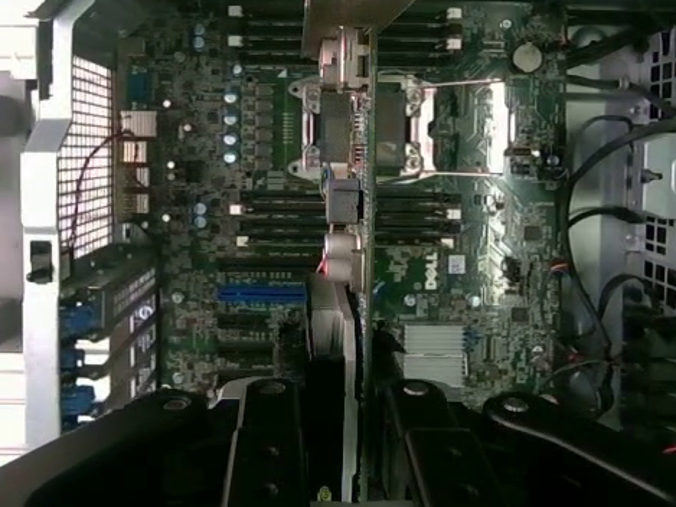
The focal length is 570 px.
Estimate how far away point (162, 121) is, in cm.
39.9
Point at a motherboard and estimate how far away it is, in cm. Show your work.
Position in the image: (232, 173)
Endpoints: (121, 190), (554, 207)
Size in pixels = sqrt((554 - 121)^2 + (207 - 190)^2) = 433 px
Actual size: about 30.0 cm
Distance = focal length * actual size / size in pixels = 570 * 30.0 / 433 = 39.5 cm
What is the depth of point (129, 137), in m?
0.370
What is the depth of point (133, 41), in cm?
37.3
